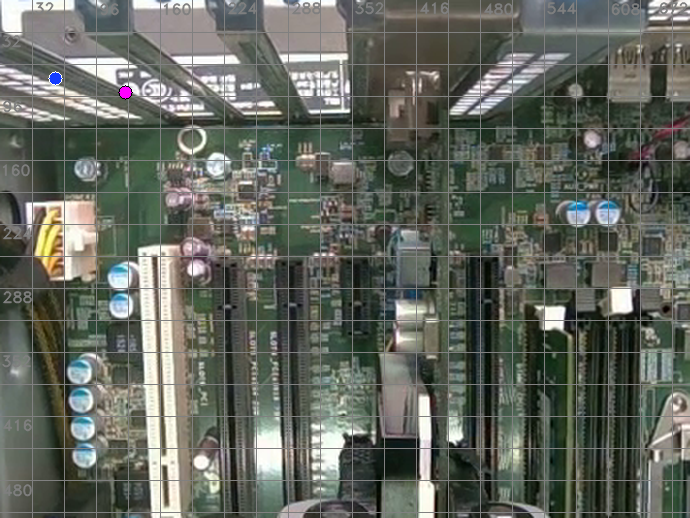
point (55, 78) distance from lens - 13.6 centimeters.
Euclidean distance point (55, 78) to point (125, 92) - 2.5 centimeters.
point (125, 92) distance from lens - 16.0 centimeters.
